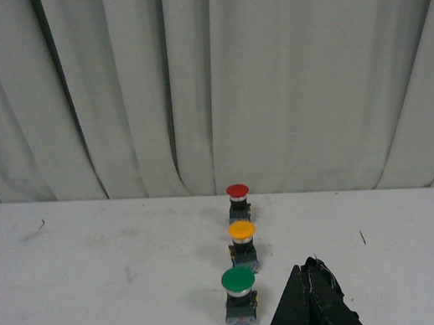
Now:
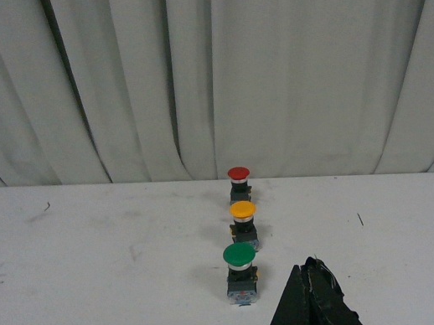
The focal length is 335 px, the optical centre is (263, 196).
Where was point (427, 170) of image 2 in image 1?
[430, 185]
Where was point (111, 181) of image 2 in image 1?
[107, 197]
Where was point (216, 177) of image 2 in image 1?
[215, 192]
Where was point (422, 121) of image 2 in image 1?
[425, 135]
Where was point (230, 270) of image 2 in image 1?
[229, 296]
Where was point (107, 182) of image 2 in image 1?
[104, 198]
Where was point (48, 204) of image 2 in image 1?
[42, 222]
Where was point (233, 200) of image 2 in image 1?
[232, 218]
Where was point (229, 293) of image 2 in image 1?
[228, 319]
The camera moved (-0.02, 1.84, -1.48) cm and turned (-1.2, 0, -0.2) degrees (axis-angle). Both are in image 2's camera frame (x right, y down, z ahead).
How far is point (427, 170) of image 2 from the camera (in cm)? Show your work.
Same point in image 1: (430, 185)
Lens distortion: small
With the camera's turn undone = (430, 185) rotated by (1.2, 0, 0.2) degrees = (430, 179)
Parallax in y = 179 - 170 = 9 px, too small to triangulate
Depth ≈ 71.2 cm
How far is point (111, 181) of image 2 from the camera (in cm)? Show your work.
Same point in image 1: (107, 197)
Lens distortion: small
With the camera's turn undone = (107, 197) rotated by (1.2, 0, 0.2) degrees = (107, 189)
Parallax in y = 189 - 181 = 8 px, too small to triangulate
Depth ≈ 71.3 cm
